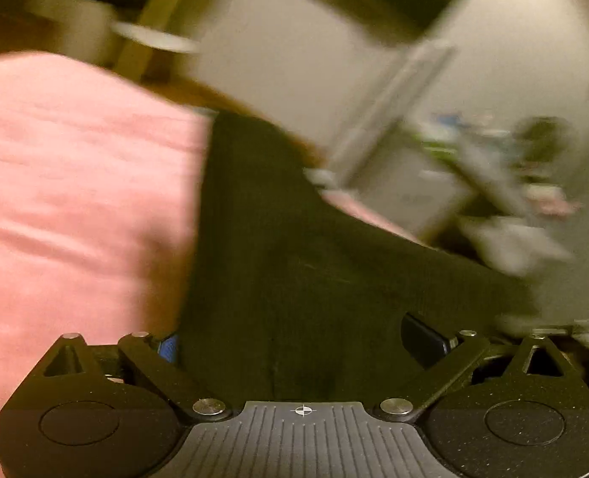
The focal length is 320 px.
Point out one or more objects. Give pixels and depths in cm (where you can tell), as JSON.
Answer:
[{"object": "dark pants", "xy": [293, 264]}, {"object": "pink bedspread", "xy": [68, 195], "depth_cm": 23.6}]

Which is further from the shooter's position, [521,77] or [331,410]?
[521,77]

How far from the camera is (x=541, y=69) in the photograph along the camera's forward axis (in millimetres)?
1219

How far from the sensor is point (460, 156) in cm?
140.9

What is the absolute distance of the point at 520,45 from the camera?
116.9 centimetres

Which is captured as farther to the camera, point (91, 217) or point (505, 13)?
point (505, 13)

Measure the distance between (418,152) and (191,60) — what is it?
1.31 m

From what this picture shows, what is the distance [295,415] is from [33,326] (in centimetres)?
20.7

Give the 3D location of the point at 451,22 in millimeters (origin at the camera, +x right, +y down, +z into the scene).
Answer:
(795, -1108, 1192)

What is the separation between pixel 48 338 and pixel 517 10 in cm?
209.4

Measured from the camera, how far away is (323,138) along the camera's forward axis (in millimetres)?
1779

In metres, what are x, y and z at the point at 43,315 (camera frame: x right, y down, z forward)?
(-0.177, 0.054, 0.167)

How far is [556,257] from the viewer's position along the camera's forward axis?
4.044 feet

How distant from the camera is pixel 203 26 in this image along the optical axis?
1.39 m

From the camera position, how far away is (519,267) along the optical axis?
4.436 feet

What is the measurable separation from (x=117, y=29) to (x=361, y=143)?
1.36 metres

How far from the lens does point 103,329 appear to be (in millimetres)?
191
